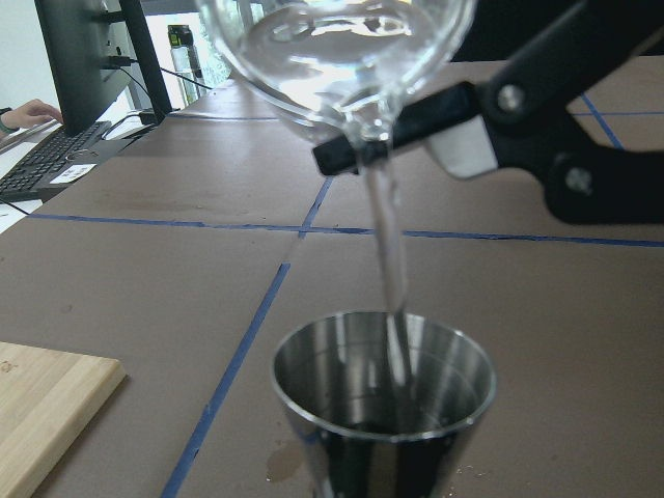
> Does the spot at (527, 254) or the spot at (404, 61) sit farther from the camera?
Probably the spot at (527, 254).
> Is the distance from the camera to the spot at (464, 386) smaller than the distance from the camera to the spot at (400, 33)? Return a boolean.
false
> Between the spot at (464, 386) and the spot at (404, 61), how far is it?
I'd say 12.1 cm.
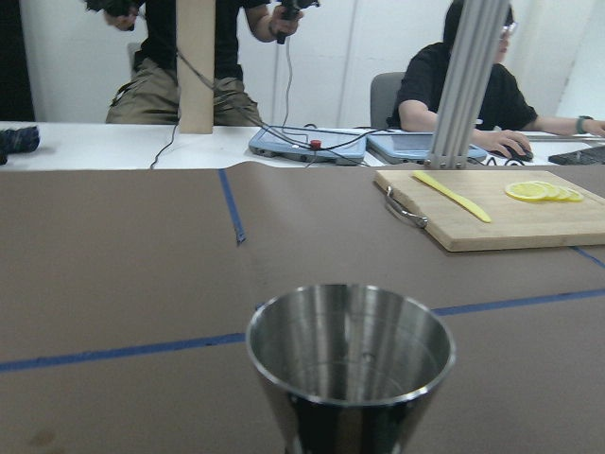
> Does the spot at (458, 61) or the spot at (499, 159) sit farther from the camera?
Probably the spot at (499, 159).
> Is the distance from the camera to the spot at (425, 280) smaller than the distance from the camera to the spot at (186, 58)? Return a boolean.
true
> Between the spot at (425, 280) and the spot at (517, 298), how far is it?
I'd say 8.9 cm.
